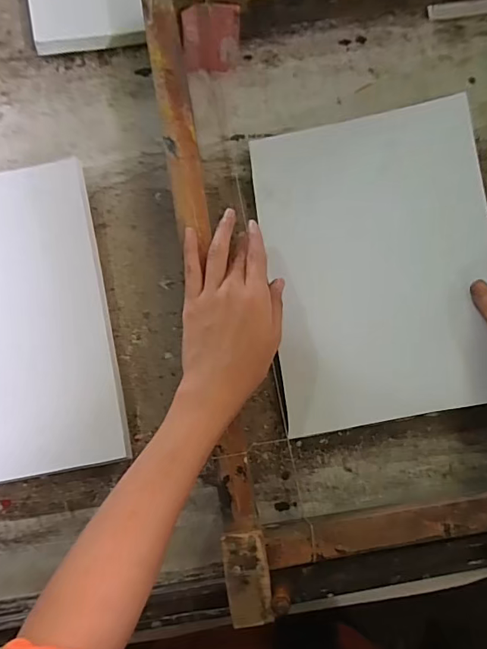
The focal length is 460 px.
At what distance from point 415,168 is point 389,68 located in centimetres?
12.1

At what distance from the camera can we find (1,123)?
19.54 inches

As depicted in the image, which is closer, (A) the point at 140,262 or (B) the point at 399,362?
(B) the point at 399,362

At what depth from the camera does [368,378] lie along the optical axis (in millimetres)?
396

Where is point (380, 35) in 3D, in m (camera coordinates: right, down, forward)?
(0.137, -0.267, 0.501)

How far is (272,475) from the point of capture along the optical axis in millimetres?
394

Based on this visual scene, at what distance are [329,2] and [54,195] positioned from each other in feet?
0.990

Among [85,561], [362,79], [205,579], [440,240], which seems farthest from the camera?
[362,79]

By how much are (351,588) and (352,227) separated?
0.313 meters

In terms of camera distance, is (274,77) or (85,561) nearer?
(85,561)

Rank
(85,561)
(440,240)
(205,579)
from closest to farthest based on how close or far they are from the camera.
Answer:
(85,561)
(205,579)
(440,240)

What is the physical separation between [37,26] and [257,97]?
208mm

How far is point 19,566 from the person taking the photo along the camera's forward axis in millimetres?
384

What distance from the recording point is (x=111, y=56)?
50.6 centimetres

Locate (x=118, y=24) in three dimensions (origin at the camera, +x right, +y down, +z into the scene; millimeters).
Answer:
(-111, -265, 502)

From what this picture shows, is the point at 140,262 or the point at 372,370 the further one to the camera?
the point at 140,262

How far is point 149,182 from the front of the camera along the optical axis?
475 millimetres

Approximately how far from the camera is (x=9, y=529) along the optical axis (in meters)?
0.392

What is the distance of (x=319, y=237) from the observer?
0.436m

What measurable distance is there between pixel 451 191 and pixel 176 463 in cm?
32.6

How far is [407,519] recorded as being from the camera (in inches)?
13.16

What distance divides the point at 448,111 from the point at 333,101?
0.105m

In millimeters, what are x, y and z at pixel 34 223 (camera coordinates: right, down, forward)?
(-180, -79, 444)
